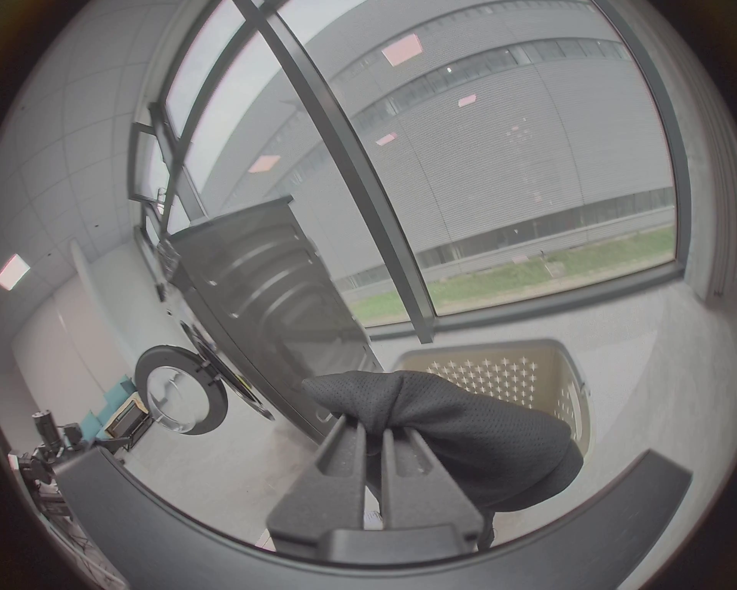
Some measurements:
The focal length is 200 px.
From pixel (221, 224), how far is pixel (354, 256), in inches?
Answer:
28.4
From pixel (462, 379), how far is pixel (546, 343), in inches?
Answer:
8.3
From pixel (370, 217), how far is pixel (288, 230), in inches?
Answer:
13.2
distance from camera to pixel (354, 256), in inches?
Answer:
41.2
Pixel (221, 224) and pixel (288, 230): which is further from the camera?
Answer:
pixel (288, 230)
